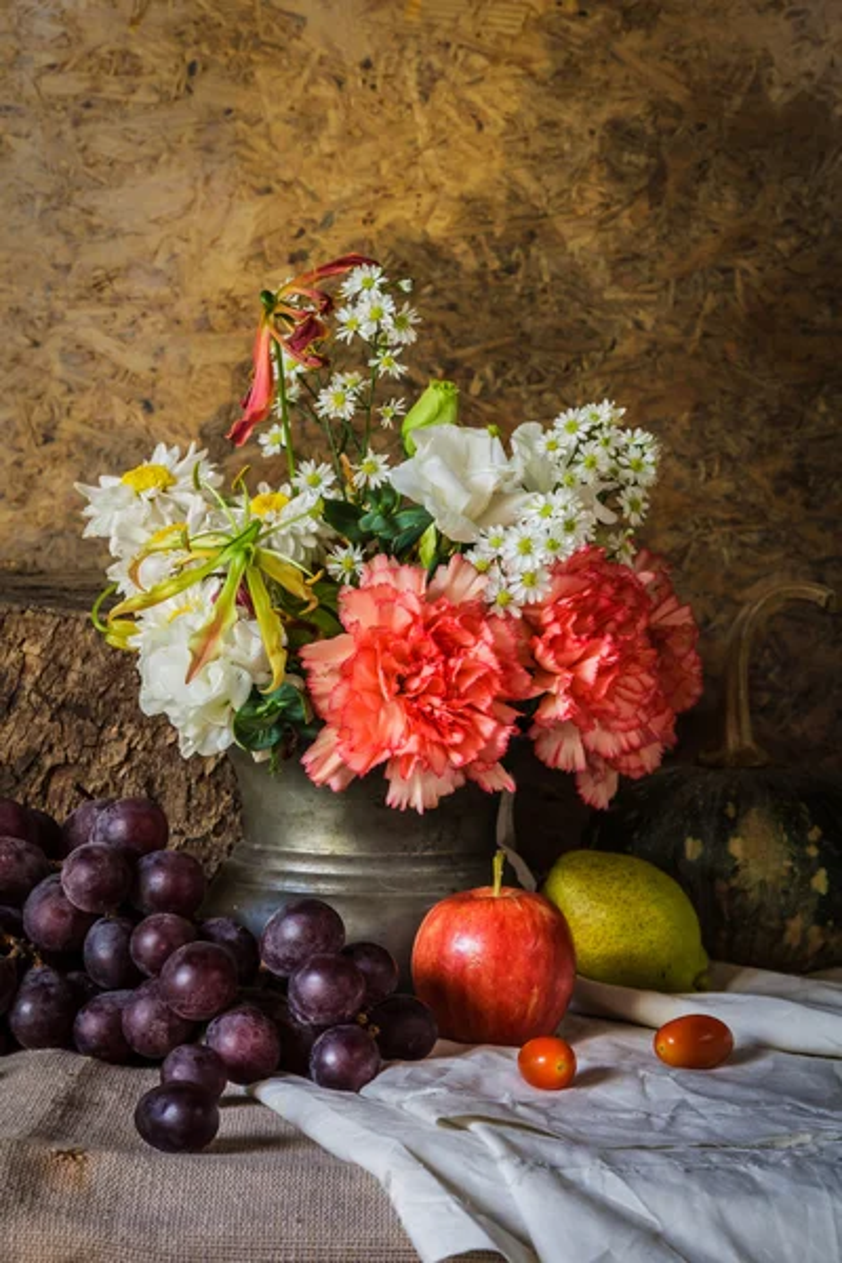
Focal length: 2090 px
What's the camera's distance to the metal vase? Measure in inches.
38.6 in

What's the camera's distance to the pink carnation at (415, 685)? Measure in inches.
35.7 in

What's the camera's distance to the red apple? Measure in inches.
36.0 in

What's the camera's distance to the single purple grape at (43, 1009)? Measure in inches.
35.3 in

